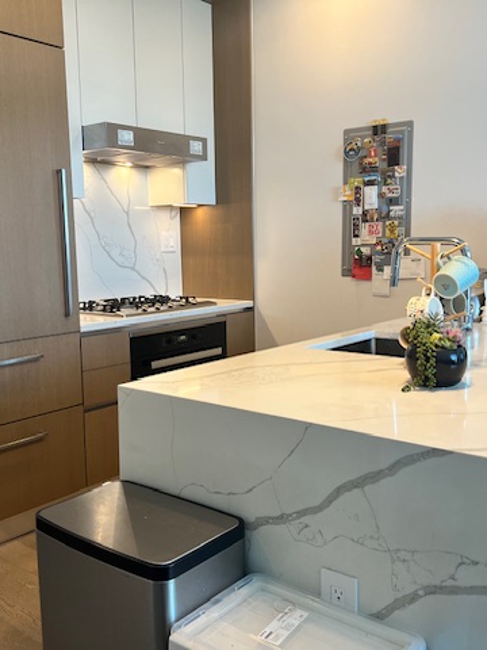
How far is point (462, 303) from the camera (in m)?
2.043
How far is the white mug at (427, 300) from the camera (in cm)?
173.4
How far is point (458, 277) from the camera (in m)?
1.848
